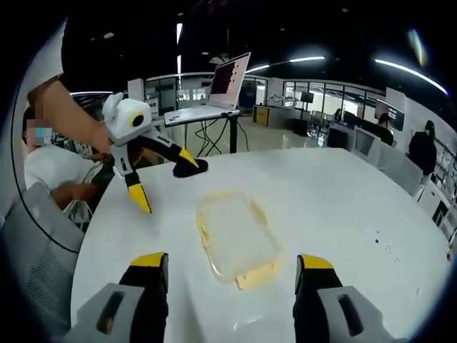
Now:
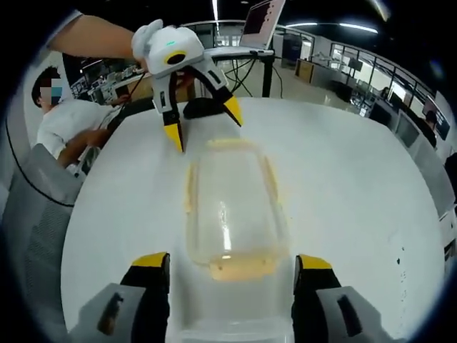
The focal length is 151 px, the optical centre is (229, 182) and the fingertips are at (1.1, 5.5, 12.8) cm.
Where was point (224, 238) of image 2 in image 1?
[237, 258]
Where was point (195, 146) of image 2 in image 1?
[192, 199]
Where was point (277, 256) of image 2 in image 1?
[280, 260]
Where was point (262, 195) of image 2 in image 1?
[255, 225]
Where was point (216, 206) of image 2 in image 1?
[224, 239]
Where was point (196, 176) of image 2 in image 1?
[205, 220]
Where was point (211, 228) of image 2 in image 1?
[225, 254]
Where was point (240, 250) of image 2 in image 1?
[252, 263]
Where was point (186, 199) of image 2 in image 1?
[201, 237]
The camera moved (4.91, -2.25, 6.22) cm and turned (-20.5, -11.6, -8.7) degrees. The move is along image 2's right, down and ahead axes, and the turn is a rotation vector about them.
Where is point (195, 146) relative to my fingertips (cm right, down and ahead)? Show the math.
In image 1: (192, 199)
Lens distortion: small
Without the rotation = (192, 199) rotated by (20.5, 11.6, 8.7) degrees = (225, 141)
Parallax in x = 225 − 195 = 30 px
Pixels from centre = 225 − 229 = -4 px
Depth = (focal length × move right − pixels from centre × move ahead) ÷ parallax = (151 × 4.91 − (-4) × 6.22) ÷ 30 = (741.41 − (-24.88)) ÷ 30 = 766.29 ÷ 30 = 25.5 cm
Right of the camera ≈ -6.1 cm
Down from the camera ≈ -6.4 cm
Offset = (right, down, depth) − fingertips = (-6.1, -6.4, 25.5) − (1.1, 5.5, 12.8) = (-7.2, -11.9, 12.7) cm
Between the fingers? no
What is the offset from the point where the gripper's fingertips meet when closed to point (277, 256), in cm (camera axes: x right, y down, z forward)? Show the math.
In image 1: (280, 260)
Lens distortion: too large to triangulate
Depth ≈ 14.1 cm
Right of the camera ≈ 5.1 cm
Down from the camera ≈ 7.9 cm
Offset = (right, down, depth) − fingertips = (5.1, 7.9, 14.1) − (1.1, 5.5, 12.8) = (4.0, 2.4, 1.3) cm
Between the fingers? no
